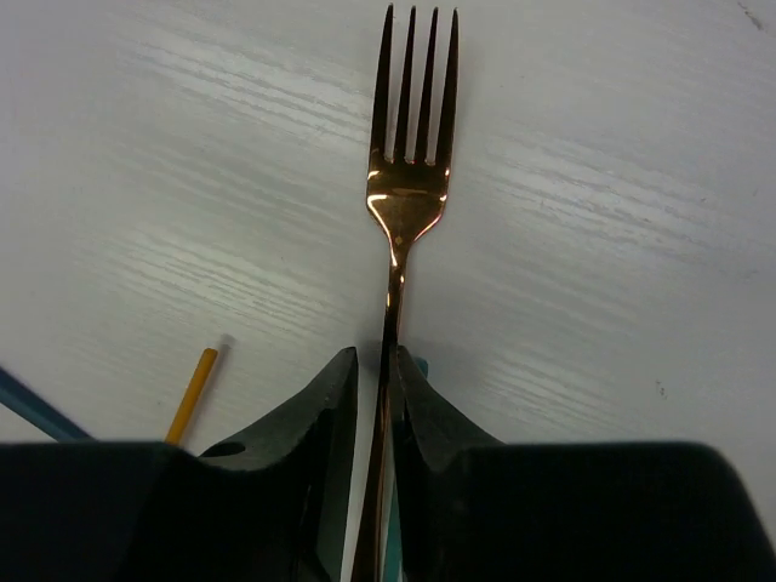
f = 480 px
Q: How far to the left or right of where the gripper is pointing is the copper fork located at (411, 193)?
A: 1.1 centimetres to the right
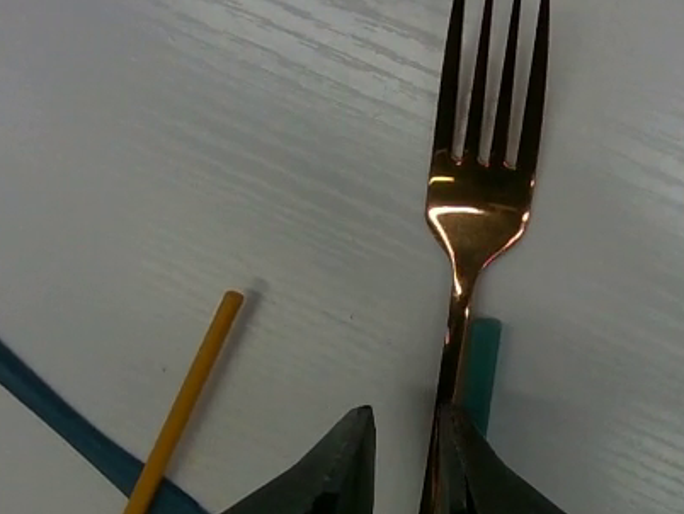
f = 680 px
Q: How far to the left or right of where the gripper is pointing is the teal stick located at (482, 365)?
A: 1.8 centimetres to the right
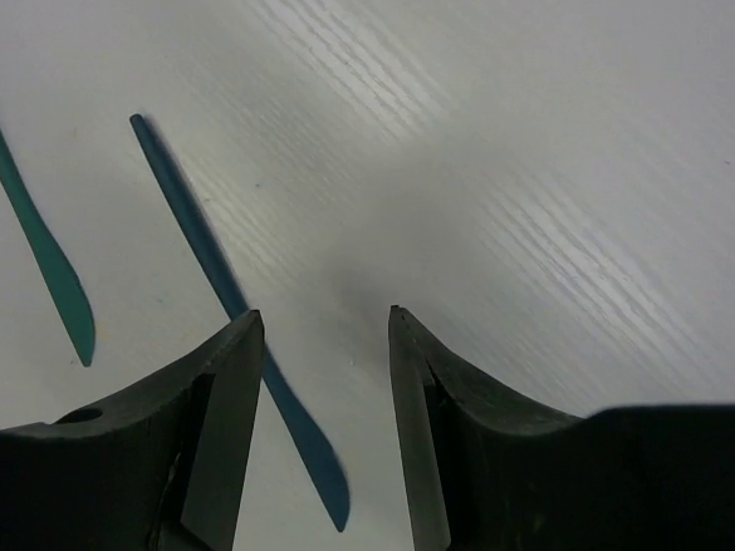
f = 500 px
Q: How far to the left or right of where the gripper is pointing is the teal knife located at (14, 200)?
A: 13.4 centimetres to the left
